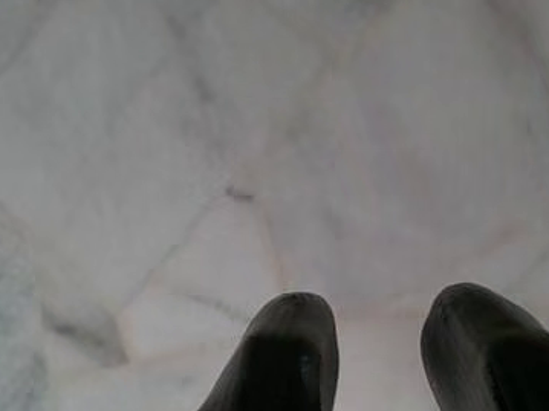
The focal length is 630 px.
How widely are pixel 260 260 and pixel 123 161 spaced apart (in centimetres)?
20.6

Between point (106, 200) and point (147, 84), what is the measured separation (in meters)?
0.145

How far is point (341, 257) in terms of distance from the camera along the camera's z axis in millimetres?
681

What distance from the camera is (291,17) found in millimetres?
733

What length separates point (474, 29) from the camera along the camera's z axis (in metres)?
0.685

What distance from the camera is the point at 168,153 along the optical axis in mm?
748

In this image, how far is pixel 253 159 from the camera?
72.0cm

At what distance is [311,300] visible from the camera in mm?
100

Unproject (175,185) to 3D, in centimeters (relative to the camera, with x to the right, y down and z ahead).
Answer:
(-11.3, -2.2, 74.0)

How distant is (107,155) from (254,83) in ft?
0.640

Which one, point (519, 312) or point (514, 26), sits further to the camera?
point (514, 26)

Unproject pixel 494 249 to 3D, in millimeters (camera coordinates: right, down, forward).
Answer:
(233, 46, 643)

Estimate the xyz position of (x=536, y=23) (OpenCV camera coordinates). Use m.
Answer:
(0.283, -0.197, 0.672)

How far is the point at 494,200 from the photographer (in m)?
0.650

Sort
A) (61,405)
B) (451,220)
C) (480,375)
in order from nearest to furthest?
(480,375)
(451,220)
(61,405)

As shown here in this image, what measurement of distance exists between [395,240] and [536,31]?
0.895ft

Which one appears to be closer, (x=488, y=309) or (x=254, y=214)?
(x=488, y=309)

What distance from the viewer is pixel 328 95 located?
2.328 feet

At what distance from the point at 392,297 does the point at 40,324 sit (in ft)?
1.376

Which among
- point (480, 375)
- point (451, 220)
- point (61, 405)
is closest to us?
point (480, 375)

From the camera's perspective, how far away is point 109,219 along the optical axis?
2.483 ft

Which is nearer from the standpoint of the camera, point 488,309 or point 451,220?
point 488,309

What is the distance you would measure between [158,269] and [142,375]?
0.123 meters
